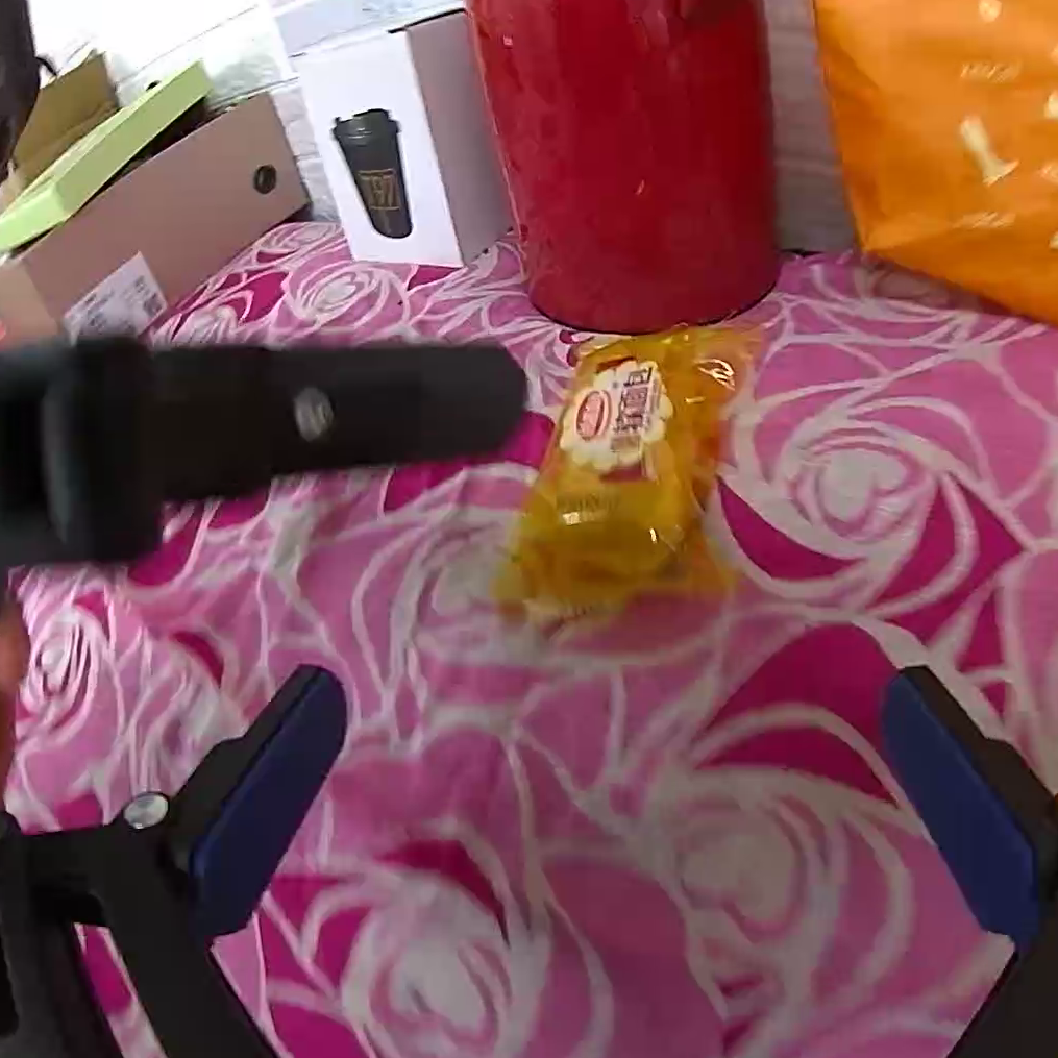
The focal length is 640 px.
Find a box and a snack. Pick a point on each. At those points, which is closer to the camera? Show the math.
Box: at (397, 109), depth ≈ 27.9 cm
Snack: at (612, 514), depth ≈ 17.1 cm
Compare the depths: 17.1 < 27.9
Closer: snack
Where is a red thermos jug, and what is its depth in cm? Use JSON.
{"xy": [612, 1], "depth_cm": 18.7}
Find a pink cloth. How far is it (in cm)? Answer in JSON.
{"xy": [612, 904], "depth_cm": 13.9}
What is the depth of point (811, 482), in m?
0.208
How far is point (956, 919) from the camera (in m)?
0.119
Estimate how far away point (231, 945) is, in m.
0.134
